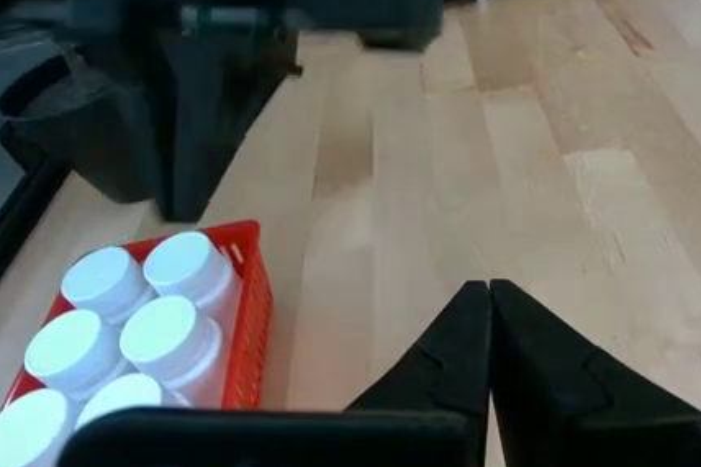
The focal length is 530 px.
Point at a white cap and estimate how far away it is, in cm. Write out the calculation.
Pixel: (102, 284)
Edges: (88, 309), (126, 252)
Size in pixels = sqrt((126 - 88)^2 + (309 - 252)^2) = 69 px
Real size ≈ 3.4 cm
Distance from the camera = focal length * real size / size in pixels = 530 * 3.4 / 69 = 26.1 cm
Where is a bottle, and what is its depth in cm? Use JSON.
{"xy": [74, 358], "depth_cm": 23.6}
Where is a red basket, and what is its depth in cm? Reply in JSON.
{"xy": [233, 238], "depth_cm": 30.8}
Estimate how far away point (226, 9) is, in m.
0.182
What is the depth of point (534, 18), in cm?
54.0
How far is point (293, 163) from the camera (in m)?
0.435
